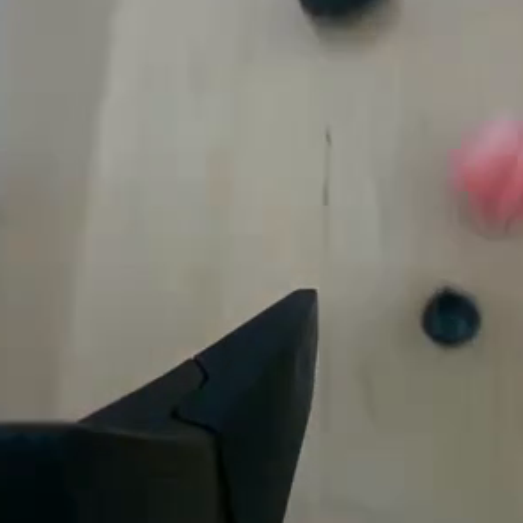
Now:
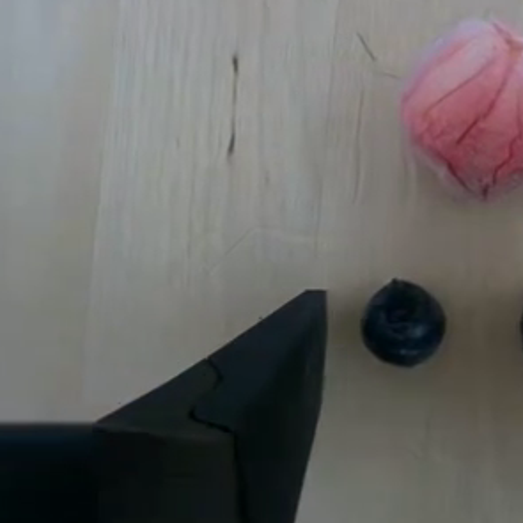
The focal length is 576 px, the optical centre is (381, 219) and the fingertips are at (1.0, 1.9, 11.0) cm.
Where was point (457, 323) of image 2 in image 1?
[489, 317]
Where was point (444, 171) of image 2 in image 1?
[480, 211]
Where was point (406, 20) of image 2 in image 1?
[449, 107]
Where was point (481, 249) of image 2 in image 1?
[505, 265]
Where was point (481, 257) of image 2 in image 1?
[506, 272]
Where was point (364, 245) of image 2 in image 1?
[423, 263]
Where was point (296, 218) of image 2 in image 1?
[375, 245]
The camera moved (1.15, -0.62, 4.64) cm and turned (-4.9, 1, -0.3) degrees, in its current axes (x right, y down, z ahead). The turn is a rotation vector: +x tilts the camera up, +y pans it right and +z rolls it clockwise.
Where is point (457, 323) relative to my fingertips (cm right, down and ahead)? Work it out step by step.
Match in image 1: (489, 317)
Lens distortion: small
Without the rotation = (489, 317) rotated by (4.9, -1, 0.3) degrees = (477, 267)
Parallax in y = 267 − 323 = -56 px
Pixels from centre = 267 − 219 = 48 px
Depth = (focal length × move down − pixels from centre × move ahead) / parallax = (576 × (-0.62) − 48 × 4.64) / (-56) = (-357.12 − 222.72) / (-56) = -579.84 / (-56) = 10.4 cm
Right of the camera = (x − centre x) × depth / focal length = (457 − 381) × 10.4 / 576 = 1.4 cm
Down from the camera = (y − centre y) × depth / focal length = (323 − 219) × 10.4 / 576 = 1.9 cm
From the fingertips = (right, down, depth) − fingertips = (1.4, 1.9, 10.4) − (1.0, 1.9, 11.0) = (0.4, 0.0, -0.6) cm
Would the fingertips close on that exact spot? yes
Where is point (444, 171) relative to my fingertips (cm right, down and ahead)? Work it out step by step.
Match in image 1: (480, 211)
Lens distortion: small
Without the rotation = (480, 211) rotated by (4.9, -1, 0.3) degrees = (470, 162)
Parallax in x = 470 − 444 = 26 px
Pixels from centre = 470 − 381 = 89 px
Depth = (focal length × move right − pixels from centre × move ahead) / parallax = (576 × 1.15 − 89 × 4.64) / 26 = (662.4 − 412.96) / 26 = 249.44 / 26 = 9.6 cm
Right of the camera = (x − centre x) × depth / focal length = (444 − 381) × 9.6 / 576 = 1.0 cm
Down from the camera = (y − centre y) × depth / focal length = (171 − 219) × 9.6 / 576 = -0.8 cm
From the fingertips = (right, down, depth) − fingertips = (1.0, -0.8, 9.6) − (1.0, 1.9, 11.0) = (0.0, -2.7, -1.4) cm
Would the fingertips close on that exact spot? no
